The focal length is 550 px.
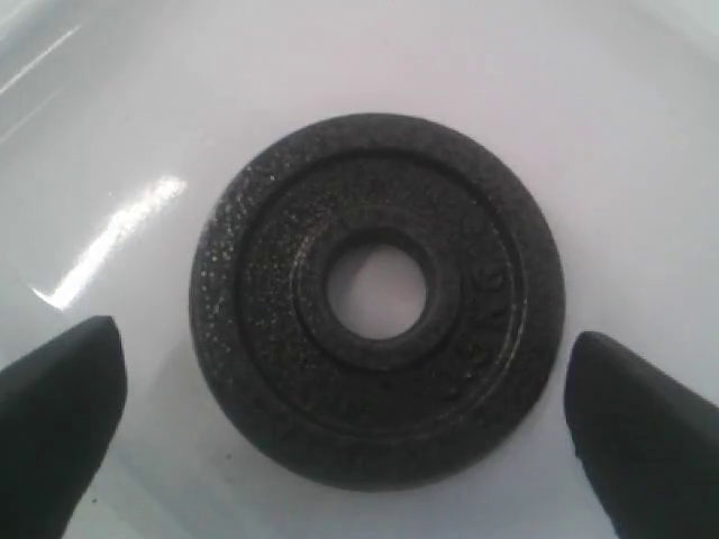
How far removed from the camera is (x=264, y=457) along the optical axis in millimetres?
137

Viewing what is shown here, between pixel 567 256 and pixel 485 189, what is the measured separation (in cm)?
3.4

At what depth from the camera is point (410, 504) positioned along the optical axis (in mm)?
136

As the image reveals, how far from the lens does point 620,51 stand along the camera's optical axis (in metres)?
0.177

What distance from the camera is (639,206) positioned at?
0.532ft

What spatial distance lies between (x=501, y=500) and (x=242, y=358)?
7.3 cm

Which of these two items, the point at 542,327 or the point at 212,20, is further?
the point at 212,20

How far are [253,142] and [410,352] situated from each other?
0.255ft

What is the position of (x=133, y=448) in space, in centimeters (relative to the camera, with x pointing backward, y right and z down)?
(-13.6, -5.5, 4.9)

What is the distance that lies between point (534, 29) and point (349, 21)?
0.059 meters

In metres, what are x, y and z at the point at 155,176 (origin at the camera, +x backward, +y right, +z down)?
(-0.158, -0.057, -0.020)

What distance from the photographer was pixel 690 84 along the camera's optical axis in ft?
0.573

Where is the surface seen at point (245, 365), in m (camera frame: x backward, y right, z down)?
(-0.129, -0.026, 0.028)

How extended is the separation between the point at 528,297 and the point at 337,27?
0.103 metres

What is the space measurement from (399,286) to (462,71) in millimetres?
73

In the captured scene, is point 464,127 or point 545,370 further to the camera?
point 464,127

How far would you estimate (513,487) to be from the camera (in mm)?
139

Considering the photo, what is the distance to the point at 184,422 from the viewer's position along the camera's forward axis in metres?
0.139

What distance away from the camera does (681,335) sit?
0.152m

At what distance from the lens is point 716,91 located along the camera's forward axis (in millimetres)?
174
